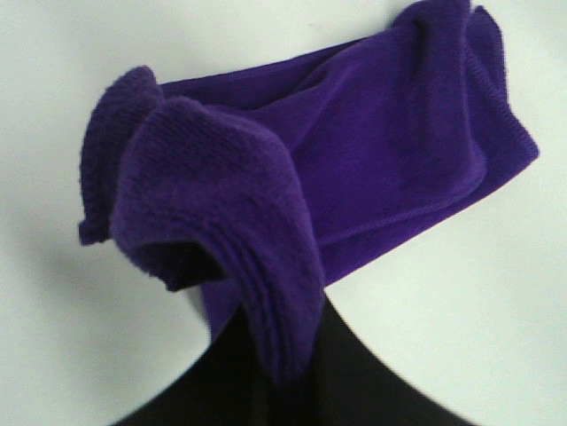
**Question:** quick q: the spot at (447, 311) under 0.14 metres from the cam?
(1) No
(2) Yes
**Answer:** (1) No

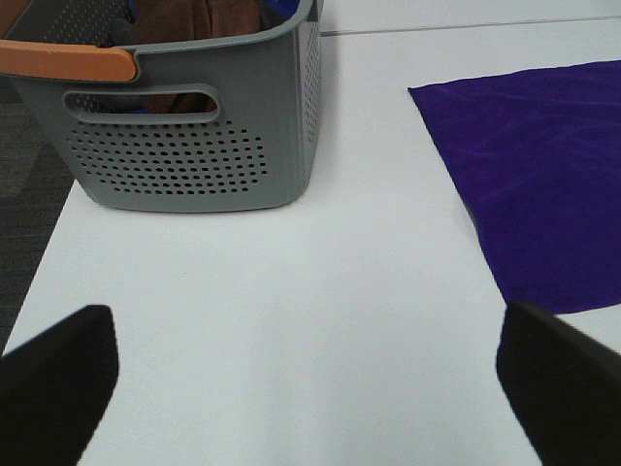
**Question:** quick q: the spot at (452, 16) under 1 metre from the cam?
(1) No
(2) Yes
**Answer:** (2) Yes

